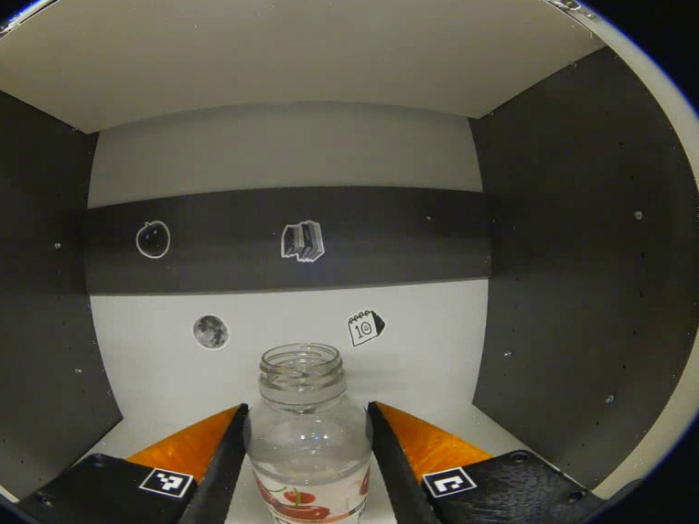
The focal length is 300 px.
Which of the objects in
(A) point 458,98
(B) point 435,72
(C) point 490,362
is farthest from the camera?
(C) point 490,362

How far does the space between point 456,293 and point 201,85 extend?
357mm

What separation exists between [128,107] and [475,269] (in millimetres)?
430

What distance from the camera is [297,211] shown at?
266 millimetres

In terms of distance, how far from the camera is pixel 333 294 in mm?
274

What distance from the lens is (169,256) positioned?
0.238m

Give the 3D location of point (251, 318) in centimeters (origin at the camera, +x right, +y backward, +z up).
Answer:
(-9.1, -25.6, -6.0)

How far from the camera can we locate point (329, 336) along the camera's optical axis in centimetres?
27.3

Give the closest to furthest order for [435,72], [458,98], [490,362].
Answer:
[435,72] < [458,98] < [490,362]

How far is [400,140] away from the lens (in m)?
0.292

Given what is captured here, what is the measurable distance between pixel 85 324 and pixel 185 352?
5.24 inches

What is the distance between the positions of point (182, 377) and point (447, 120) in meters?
0.448

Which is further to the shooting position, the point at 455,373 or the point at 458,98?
the point at 455,373

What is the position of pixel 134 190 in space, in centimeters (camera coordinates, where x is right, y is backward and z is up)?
(-21.1, -22.8, 8.7)

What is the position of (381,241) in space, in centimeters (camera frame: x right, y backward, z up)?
(3.1, -28.5, 2.2)

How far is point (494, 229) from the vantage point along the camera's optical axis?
12.14 inches

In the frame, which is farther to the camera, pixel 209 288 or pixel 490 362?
pixel 490 362

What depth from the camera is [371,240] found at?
11.14 inches

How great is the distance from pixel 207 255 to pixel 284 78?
20.7cm

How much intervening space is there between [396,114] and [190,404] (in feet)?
1.404

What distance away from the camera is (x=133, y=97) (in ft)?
0.602

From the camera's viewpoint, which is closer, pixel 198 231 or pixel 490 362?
pixel 198 231

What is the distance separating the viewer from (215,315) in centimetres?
24.8
